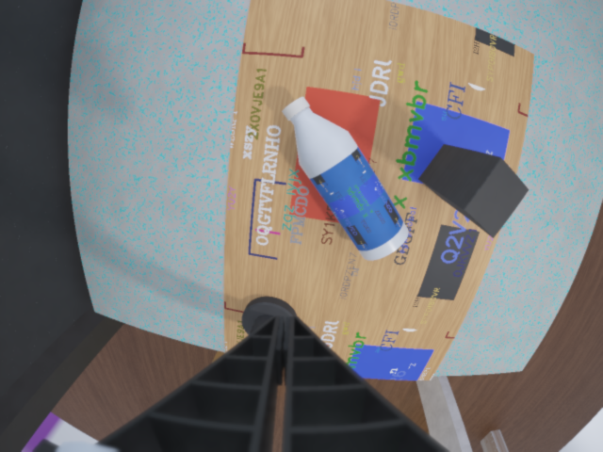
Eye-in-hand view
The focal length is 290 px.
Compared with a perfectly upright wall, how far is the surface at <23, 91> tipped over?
0°
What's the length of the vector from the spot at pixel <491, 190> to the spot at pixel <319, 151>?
17 cm
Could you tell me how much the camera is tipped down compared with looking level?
69°
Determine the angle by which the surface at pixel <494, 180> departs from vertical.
89°
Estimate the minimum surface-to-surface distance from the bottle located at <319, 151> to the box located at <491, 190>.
5 cm
